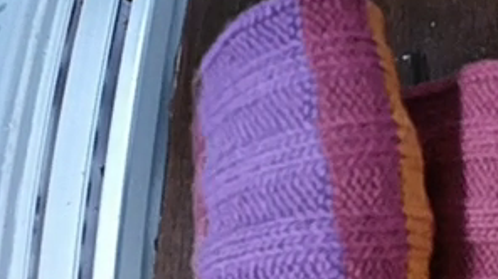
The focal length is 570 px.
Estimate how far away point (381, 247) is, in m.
0.071
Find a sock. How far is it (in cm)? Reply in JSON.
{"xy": [313, 209], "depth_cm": 7.2}
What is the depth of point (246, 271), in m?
0.072
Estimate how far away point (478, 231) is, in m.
0.079
